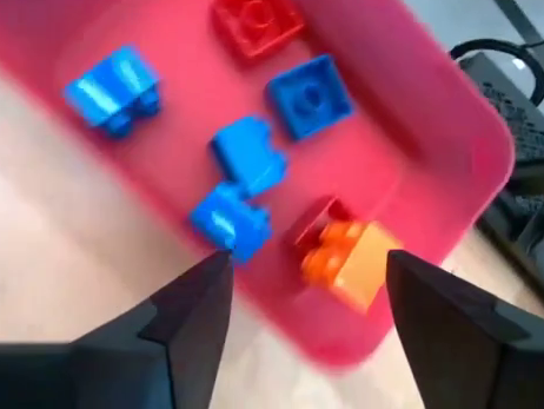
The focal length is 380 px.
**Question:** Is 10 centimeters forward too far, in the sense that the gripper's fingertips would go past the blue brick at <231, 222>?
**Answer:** yes

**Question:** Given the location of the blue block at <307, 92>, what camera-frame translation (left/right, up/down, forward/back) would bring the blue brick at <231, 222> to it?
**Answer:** right: 3.4 centimeters, up: 6.1 centimeters, forward: 2.0 centimeters

